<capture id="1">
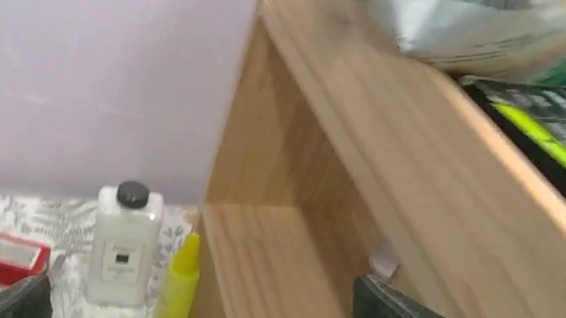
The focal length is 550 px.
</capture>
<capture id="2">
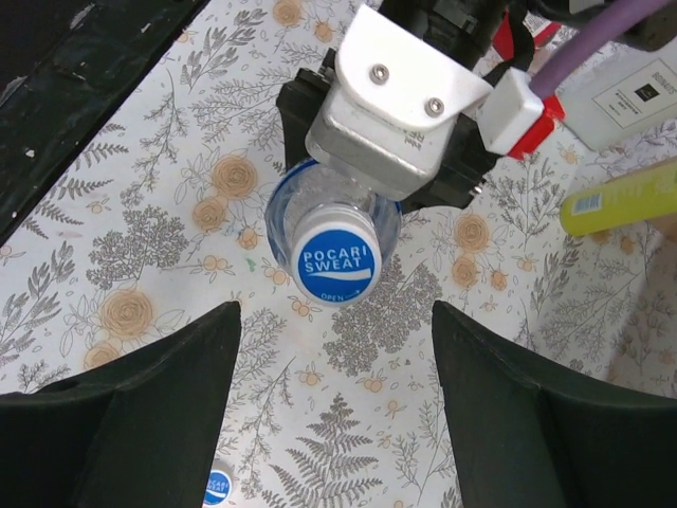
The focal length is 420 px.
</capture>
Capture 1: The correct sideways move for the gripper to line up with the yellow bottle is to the left.
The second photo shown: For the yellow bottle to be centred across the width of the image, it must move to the left.
